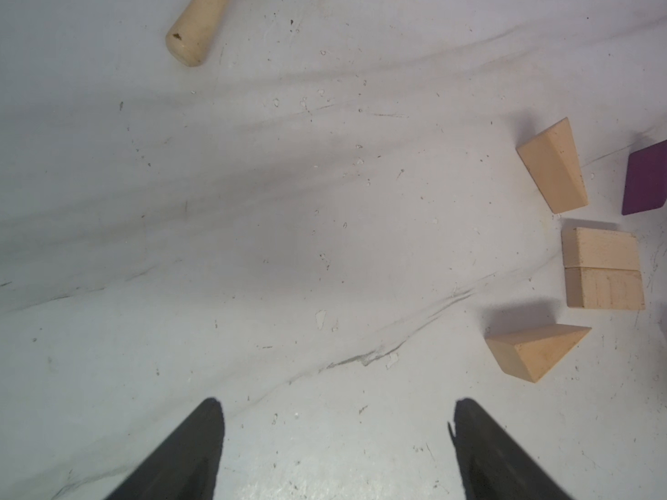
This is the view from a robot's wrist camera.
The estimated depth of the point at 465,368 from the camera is 21.5cm.
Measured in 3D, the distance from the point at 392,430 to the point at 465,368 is 6.5cm.
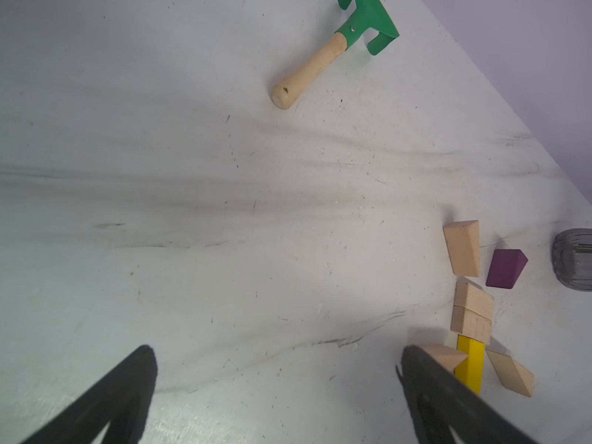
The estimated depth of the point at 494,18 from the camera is 37.2cm.
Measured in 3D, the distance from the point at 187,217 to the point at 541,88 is 58.5cm.
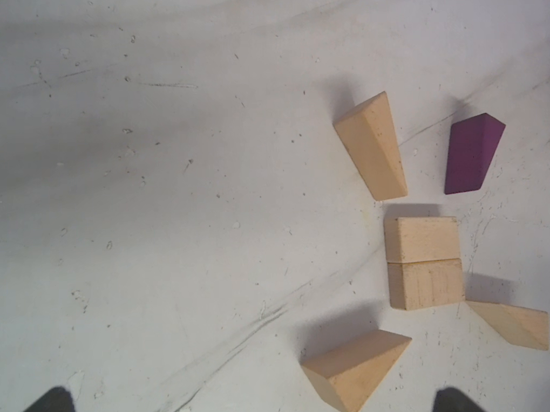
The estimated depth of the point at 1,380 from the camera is 15.3cm.
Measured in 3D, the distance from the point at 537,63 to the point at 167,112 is 38.8cm.
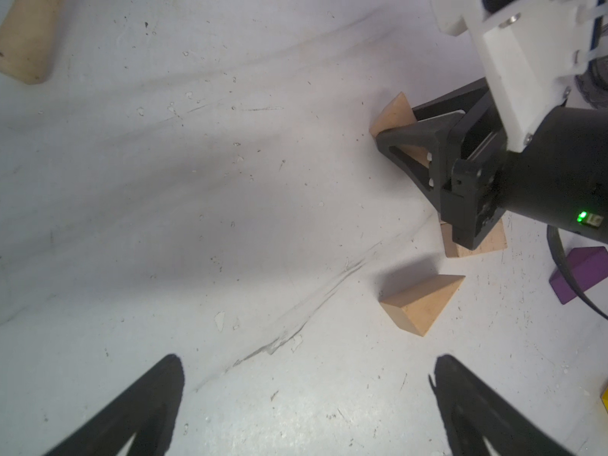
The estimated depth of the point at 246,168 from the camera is 19.1cm.
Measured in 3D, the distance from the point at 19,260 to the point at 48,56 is 11.6cm.
